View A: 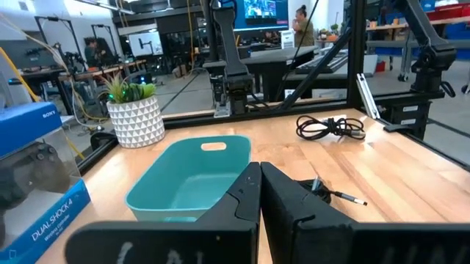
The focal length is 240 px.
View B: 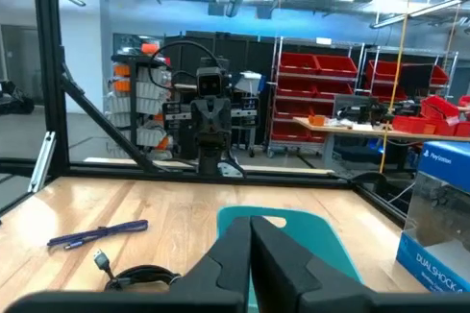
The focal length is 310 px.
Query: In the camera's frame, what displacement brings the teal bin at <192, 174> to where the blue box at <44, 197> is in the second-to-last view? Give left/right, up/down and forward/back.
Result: Left by 19.7 centimetres; down by 1.6 centimetres; back by 11.0 centimetres
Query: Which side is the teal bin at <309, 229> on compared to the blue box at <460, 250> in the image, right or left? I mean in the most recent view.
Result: Left
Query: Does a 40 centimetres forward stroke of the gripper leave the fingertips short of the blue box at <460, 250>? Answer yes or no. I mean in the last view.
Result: No
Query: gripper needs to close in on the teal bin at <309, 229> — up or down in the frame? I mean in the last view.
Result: Down
